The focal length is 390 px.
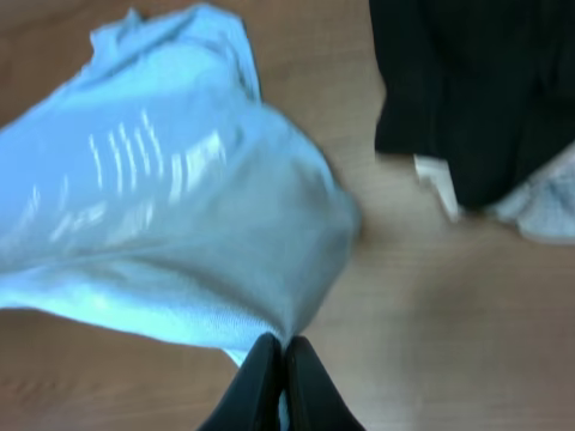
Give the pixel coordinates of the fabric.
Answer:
[141,228]

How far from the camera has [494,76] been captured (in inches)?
10.67

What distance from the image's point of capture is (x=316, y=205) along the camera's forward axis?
1.359 ft

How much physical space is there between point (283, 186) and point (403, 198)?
12.7 cm

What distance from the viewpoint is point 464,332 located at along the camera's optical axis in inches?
15.26

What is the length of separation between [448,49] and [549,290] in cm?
24.2

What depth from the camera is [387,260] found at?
413mm

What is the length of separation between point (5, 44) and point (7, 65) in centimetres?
3.4

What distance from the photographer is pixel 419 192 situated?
0.404 m

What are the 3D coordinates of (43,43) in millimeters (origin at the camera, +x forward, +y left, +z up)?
(576, 369, 260)

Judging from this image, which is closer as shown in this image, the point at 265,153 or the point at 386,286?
the point at 386,286

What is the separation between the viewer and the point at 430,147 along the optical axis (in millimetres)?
338

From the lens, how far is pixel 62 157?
1.712ft

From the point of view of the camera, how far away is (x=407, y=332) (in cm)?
40.4

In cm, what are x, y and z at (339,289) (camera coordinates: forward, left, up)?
(42.8, -5.7, -8.1)

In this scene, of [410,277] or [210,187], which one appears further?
[210,187]

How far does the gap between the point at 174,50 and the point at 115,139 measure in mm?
136

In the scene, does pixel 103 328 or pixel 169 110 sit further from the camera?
pixel 103 328
